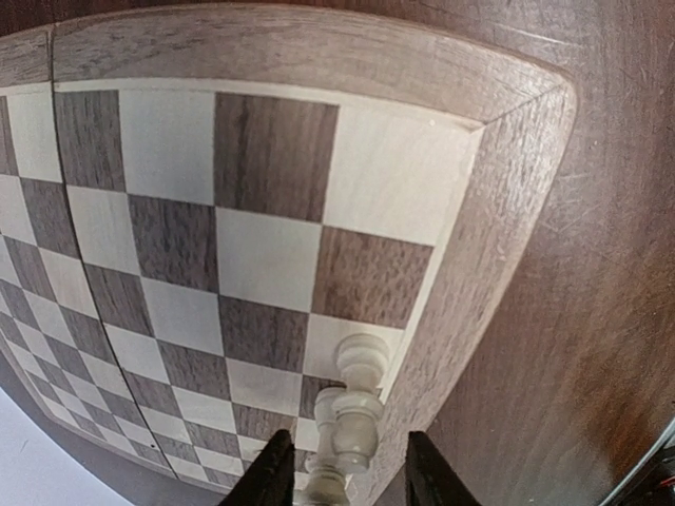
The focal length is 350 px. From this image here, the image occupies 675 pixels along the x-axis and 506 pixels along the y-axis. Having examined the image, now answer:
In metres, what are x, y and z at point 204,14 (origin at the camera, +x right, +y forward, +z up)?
(-0.033, 0.063, 0.057)

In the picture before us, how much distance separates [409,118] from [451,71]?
0.014m

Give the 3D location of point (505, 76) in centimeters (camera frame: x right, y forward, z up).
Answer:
(3.5, 6.5, 4.1)

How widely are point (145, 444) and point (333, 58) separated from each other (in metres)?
0.245

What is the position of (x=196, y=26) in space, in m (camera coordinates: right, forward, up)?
(-0.035, 0.064, 0.054)

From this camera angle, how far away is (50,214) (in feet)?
0.319

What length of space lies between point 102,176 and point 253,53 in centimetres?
6.0

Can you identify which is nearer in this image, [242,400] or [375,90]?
[375,90]

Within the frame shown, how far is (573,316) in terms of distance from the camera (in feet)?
0.421

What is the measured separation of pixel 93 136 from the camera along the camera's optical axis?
0.081 m

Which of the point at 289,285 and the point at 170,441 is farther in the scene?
the point at 170,441

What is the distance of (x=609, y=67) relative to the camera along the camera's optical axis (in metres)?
0.077

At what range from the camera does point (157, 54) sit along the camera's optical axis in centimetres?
6.8

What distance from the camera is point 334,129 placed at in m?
0.077

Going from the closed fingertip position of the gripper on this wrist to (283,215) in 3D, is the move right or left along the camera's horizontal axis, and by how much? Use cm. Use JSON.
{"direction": "left", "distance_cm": 1.8}

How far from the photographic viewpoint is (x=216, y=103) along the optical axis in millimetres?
75

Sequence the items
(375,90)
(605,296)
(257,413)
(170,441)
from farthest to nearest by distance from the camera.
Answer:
(170,441)
(257,413)
(605,296)
(375,90)

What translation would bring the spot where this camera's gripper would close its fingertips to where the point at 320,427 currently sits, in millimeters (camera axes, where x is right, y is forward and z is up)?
(-11, 26, -7)

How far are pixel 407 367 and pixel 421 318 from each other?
23mm

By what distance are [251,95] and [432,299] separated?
0.239ft

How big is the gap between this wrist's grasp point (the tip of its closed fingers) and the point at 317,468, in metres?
0.019

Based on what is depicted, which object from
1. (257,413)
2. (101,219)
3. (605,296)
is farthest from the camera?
(257,413)

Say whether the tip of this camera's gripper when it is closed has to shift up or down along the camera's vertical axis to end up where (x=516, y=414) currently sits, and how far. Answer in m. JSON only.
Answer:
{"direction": "down", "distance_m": 0.030}

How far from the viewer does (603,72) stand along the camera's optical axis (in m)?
0.078

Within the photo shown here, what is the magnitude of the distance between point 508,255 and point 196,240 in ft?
0.289

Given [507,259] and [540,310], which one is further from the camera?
[540,310]

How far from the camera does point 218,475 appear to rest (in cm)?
19.7
